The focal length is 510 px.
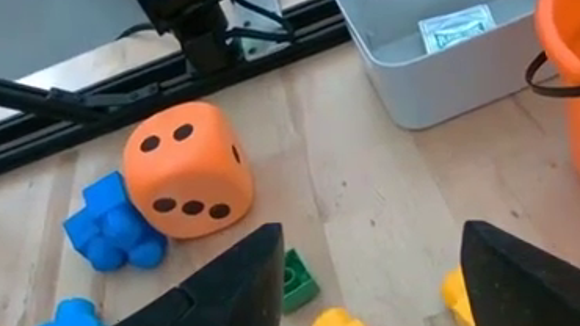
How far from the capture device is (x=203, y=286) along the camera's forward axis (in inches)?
2.94

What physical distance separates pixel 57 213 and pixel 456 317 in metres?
0.386

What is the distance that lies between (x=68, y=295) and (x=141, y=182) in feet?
0.441

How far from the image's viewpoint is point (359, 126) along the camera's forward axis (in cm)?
44.7

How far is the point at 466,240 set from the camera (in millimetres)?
101

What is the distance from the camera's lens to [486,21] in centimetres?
45.5

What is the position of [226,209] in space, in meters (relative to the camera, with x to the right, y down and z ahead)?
(-0.049, 0.036, 0.400)

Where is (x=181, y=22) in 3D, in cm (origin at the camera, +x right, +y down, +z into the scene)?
(-10.3, -13.4, 48.9)

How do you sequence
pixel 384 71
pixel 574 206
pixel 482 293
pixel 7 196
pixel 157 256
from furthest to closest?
pixel 7 196 → pixel 157 256 → pixel 384 71 → pixel 574 206 → pixel 482 293

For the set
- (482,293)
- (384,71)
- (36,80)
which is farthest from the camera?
(36,80)

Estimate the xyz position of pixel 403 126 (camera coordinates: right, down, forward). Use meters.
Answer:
(0.097, -0.031, 0.422)

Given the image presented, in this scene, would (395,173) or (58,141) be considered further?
(58,141)

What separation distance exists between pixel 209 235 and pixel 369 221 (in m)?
0.134

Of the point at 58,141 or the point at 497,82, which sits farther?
the point at 58,141

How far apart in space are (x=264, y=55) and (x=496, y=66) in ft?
0.790

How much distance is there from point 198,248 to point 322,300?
120 millimetres

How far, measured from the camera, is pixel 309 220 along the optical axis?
400 mm

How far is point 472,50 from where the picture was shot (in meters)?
0.361

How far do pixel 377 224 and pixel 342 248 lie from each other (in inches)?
1.23

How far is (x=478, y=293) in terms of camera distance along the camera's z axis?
9.3cm

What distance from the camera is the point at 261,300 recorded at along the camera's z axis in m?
0.083

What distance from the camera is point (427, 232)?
359 millimetres
